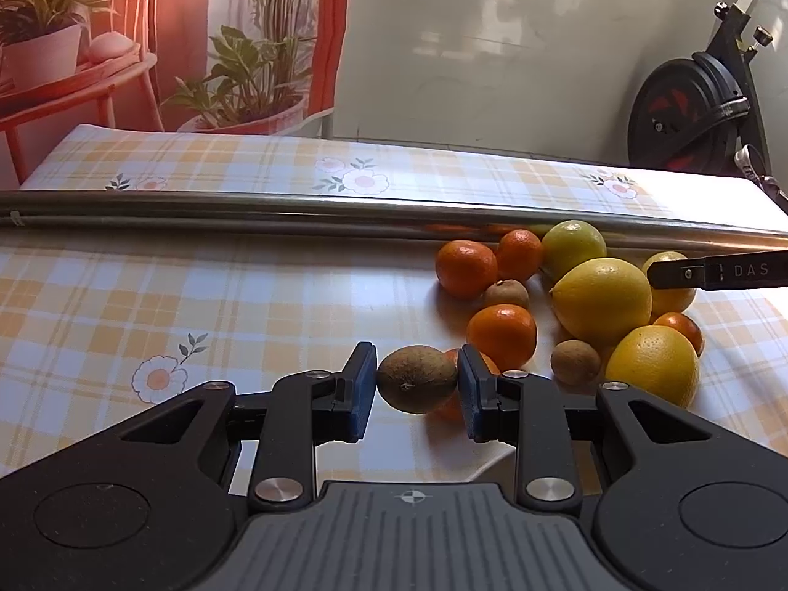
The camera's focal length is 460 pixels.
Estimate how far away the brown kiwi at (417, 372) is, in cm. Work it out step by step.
True size ~ 2.1 cm
Endpoints: (413, 413), (420, 345)
Apparent size = sqrt((420 - 413)**2 + (413 - 345)**2) = 68 px
Distance = focal length * true size / apparent size = 460 * 2.1 / 68 = 14.2 cm
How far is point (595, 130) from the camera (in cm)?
152.3
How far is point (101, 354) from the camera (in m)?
0.206
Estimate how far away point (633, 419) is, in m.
0.077
